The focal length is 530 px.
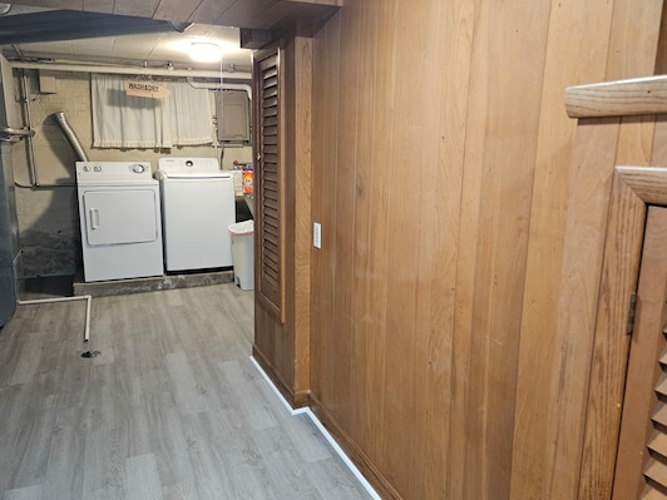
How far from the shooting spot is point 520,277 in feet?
4.32

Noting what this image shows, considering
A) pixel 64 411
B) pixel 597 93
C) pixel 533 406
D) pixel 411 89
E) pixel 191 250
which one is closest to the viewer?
pixel 597 93

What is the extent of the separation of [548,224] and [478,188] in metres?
0.26

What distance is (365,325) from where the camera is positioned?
6.92 ft

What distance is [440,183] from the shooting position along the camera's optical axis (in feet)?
5.19

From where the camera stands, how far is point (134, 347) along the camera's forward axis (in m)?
3.64

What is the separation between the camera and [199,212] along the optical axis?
5205mm

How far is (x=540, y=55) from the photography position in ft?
4.00

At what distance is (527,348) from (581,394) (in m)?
0.47

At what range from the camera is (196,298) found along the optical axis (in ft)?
15.7

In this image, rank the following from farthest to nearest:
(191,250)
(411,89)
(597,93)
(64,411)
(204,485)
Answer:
(191,250) → (64,411) → (204,485) → (411,89) → (597,93)

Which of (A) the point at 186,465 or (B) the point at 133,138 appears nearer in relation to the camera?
(A) the point at 186,465

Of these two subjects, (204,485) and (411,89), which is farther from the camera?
(204,485)

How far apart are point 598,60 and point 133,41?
410 cm

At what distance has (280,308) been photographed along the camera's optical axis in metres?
2.81

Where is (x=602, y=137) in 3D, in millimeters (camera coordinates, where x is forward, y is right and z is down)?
(772, 383, -161)

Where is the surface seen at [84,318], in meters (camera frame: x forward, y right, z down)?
(4.21, -2.01, 0.56)

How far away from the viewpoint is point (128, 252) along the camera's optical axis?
16.2 feet

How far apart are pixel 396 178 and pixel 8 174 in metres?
4.03

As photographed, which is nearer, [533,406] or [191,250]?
[533,406]

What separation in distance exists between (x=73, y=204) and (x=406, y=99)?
4852 mm

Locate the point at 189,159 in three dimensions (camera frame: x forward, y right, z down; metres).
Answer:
(5.65, -1.54, -0.96)

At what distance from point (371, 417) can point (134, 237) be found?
3.52 m
